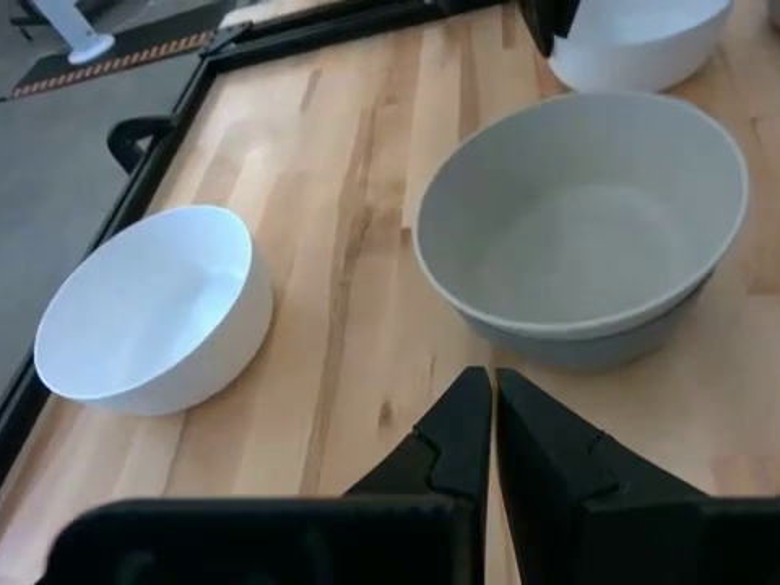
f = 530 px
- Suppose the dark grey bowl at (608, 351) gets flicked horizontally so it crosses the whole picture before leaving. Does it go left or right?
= left
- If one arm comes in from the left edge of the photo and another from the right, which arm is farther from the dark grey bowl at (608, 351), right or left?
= left
